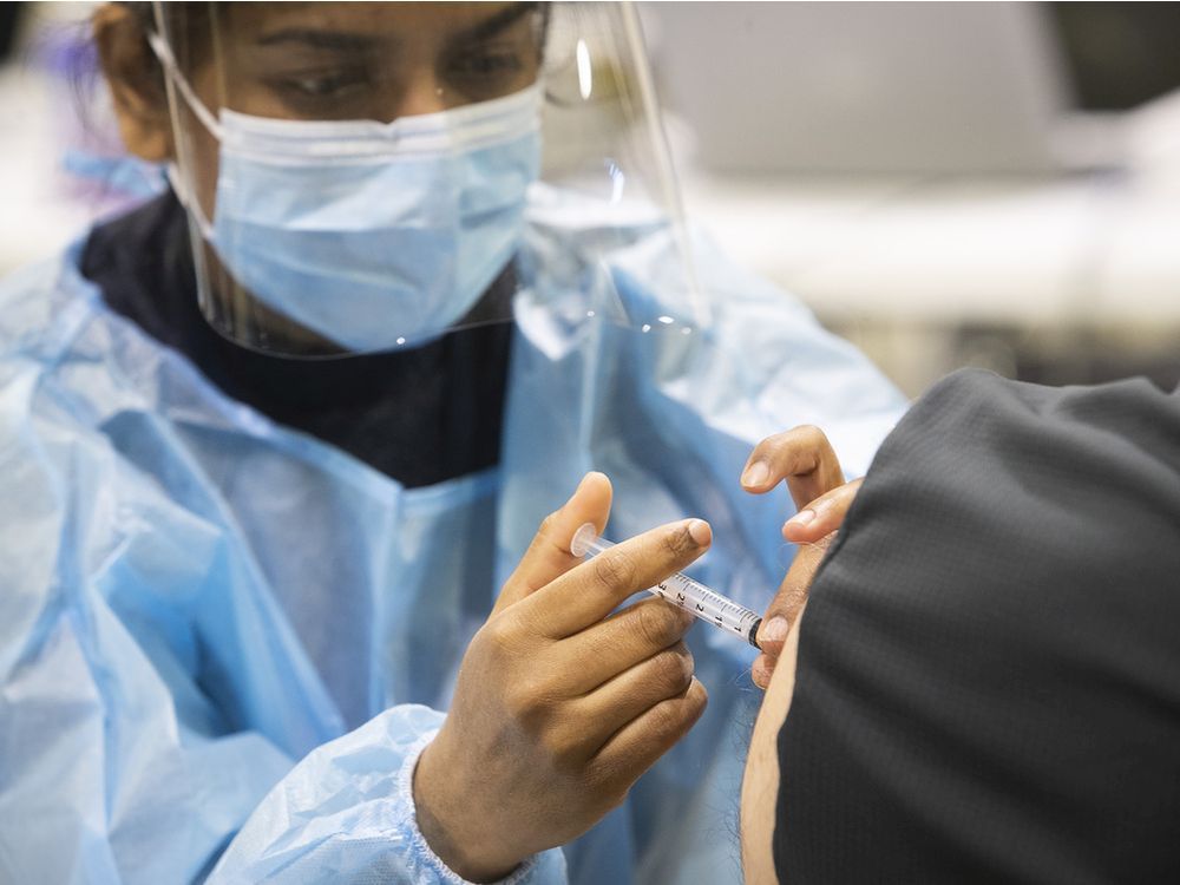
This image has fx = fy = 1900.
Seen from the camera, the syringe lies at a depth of 27.4 inches.
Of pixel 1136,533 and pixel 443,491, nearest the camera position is pixel 1136,533.
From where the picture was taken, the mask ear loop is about 33.9 inches away.
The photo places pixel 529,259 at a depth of 36.6 inches.
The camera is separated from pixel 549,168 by 35.5 inches.
